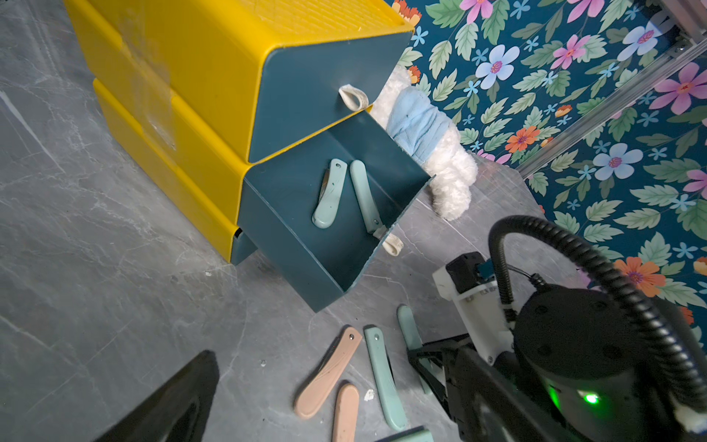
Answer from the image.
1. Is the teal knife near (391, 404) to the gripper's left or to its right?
Right
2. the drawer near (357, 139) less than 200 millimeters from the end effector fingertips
Nope
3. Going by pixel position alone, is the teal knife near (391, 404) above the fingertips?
Nope
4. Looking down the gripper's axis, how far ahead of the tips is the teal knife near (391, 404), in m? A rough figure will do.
0.09 meters
